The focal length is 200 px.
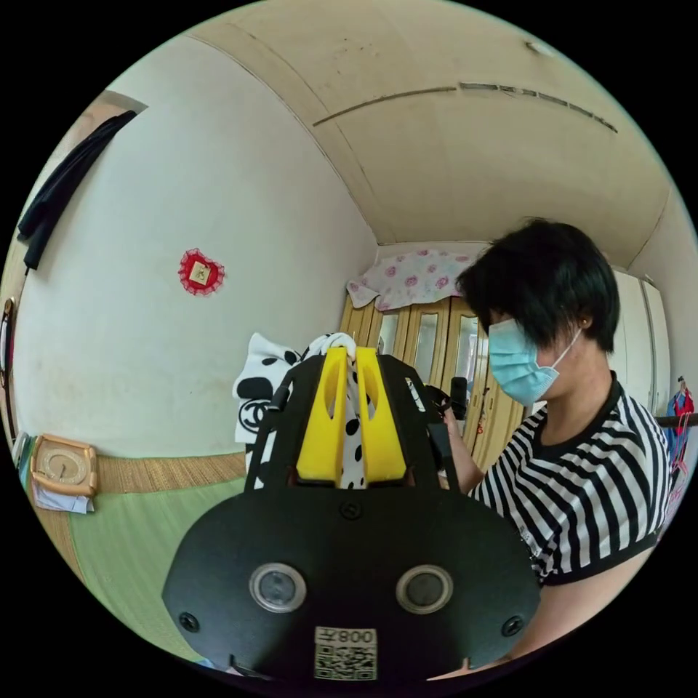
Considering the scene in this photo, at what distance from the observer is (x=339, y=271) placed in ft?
8.91

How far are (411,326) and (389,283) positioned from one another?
0.71 m

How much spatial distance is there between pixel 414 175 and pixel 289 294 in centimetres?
229.2

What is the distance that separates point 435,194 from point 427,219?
0.49 meters

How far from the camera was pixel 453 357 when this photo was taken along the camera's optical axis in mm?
2252

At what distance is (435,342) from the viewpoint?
2.38m

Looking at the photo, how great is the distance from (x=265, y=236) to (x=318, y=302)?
3.373ft

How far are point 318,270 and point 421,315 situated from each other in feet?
4.69

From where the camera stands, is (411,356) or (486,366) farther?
(411,356)

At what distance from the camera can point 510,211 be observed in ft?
6.42

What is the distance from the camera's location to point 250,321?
68.29 inches

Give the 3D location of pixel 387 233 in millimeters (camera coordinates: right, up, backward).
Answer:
(588, 2153, -3228)

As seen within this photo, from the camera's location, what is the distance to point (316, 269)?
2349 mm

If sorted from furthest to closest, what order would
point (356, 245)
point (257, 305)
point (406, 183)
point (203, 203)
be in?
point (356, 245) → point (406, 183) → point (257, 305) → point (203, 203)

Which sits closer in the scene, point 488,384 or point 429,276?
point 488,384

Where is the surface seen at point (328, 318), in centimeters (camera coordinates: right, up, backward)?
(-34.8, 48.3, -269.0)

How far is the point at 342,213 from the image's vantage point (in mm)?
2538

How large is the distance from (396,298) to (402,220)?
147.6 cm

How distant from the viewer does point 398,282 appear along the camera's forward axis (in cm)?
268.6

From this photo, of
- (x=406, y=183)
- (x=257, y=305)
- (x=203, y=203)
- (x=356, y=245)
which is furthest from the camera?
(x=356, y=245)

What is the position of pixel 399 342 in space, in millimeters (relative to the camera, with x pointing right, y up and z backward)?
(589, 156, -2598)

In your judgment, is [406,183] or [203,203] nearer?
[203,203]

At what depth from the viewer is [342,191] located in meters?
2.45
